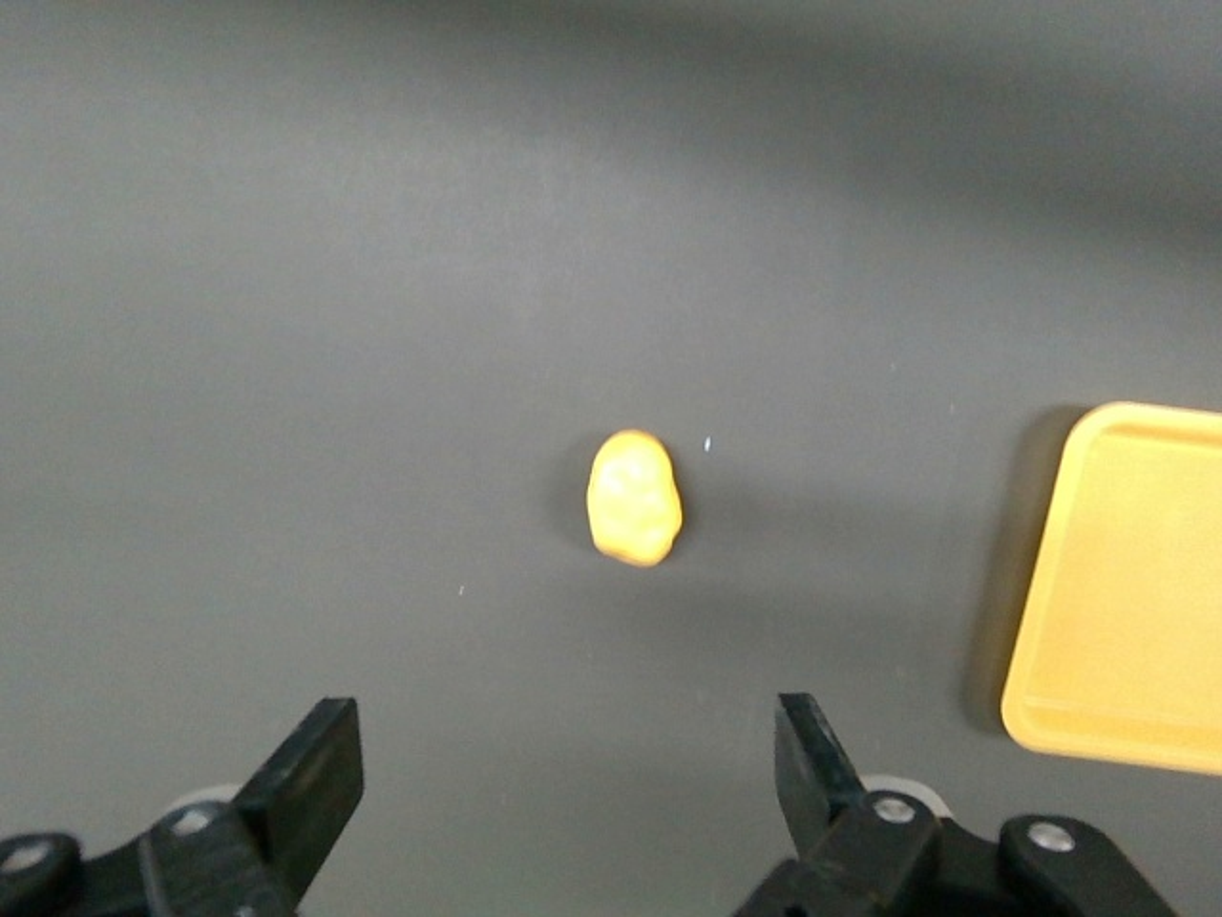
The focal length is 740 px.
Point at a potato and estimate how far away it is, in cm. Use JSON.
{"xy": [634, 495], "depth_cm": 50.6}
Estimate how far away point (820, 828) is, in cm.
11.8
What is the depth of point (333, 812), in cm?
13.8
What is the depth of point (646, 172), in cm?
50.6
